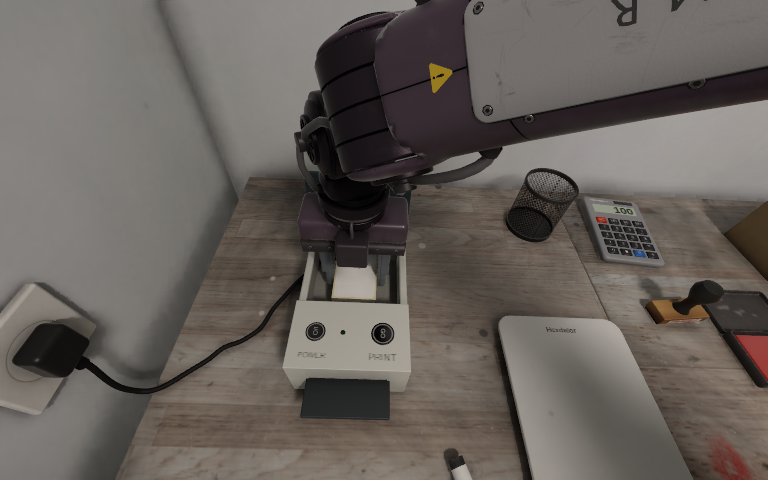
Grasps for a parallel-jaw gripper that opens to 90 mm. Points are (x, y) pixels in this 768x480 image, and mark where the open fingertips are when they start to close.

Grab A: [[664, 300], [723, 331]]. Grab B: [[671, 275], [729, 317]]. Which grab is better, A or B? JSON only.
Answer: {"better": "B", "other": "misses"}

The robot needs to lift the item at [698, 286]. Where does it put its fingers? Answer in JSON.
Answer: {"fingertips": [[667, 294], [725, 305]]}

